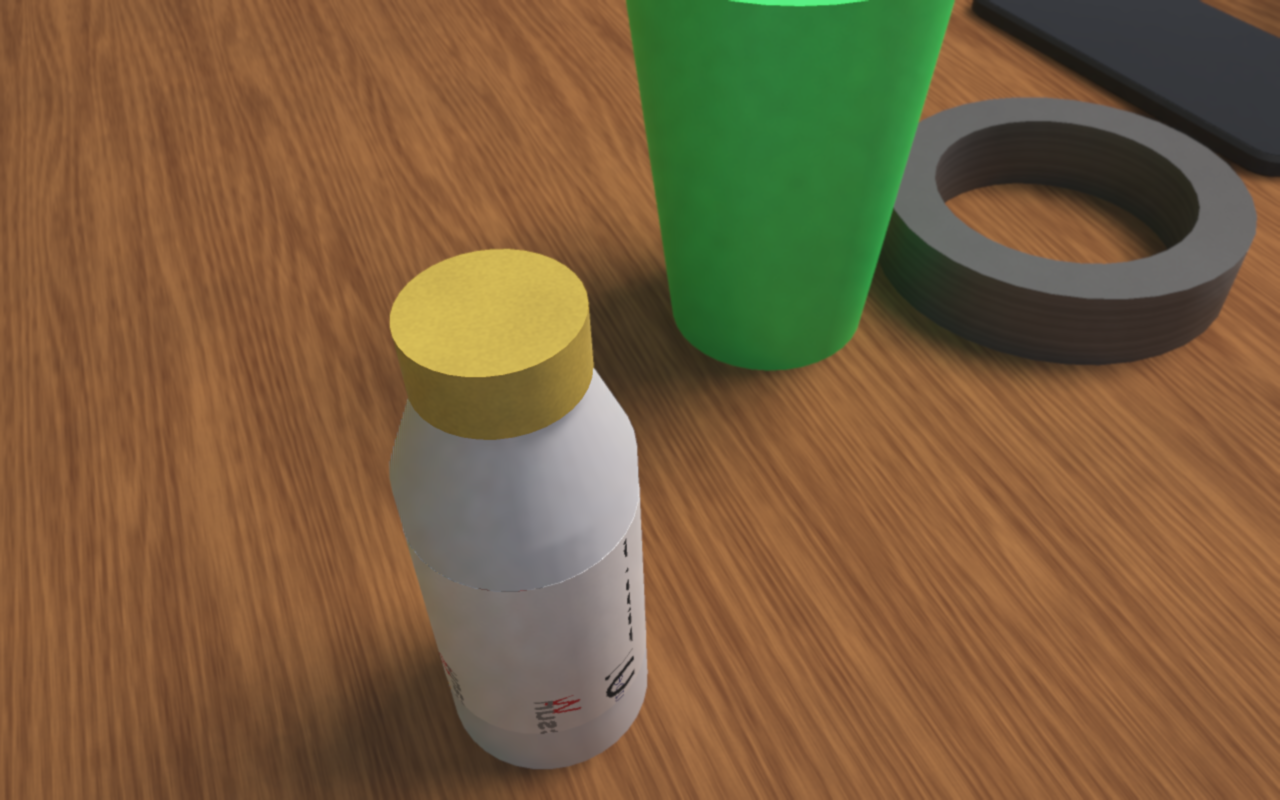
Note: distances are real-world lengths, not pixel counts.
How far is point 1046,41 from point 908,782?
0.321 meters

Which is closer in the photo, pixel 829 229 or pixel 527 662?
pixel 527 662

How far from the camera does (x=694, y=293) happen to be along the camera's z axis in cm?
29.5

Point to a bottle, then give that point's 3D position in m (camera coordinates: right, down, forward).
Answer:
(520,506), at (-0.019, 0.017, 0.167)

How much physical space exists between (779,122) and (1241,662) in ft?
0.511

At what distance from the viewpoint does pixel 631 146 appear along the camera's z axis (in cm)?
39.1

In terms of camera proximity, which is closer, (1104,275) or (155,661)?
(155,661)

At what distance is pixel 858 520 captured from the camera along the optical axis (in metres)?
0.266

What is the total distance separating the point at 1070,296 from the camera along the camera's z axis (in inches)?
11.30

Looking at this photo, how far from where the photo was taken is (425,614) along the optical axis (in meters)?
0.250

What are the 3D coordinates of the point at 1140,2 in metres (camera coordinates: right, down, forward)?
(0.206, -0.164, 0.443)

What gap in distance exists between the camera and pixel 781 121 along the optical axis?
0.785 feet

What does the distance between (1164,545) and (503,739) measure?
0.162 metres

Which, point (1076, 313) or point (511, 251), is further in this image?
point (1076, 313)

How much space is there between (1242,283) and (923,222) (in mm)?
103

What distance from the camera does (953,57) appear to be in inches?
16.99

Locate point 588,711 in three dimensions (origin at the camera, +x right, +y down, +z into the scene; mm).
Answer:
(-10, 61, 210)

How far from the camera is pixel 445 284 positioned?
16.7 centimetres
